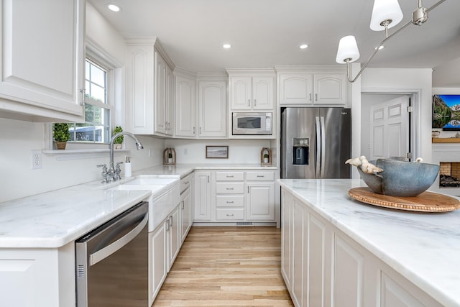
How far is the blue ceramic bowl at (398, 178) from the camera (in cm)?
99.9
